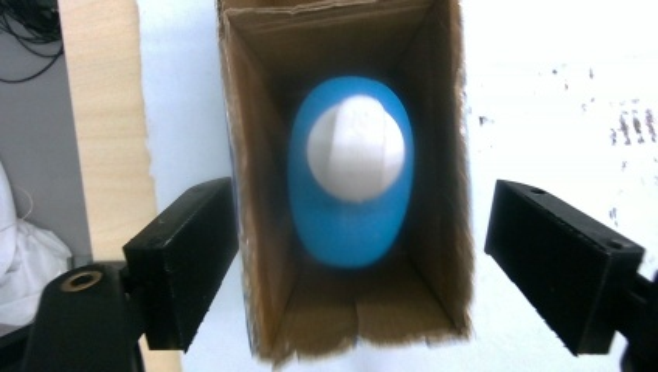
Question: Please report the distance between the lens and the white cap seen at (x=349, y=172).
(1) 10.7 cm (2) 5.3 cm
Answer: 1

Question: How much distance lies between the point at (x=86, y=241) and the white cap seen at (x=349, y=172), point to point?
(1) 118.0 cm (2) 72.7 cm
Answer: 1

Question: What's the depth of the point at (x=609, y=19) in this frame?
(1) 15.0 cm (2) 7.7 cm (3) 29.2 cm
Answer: 3

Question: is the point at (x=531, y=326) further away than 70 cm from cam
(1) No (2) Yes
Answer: 1

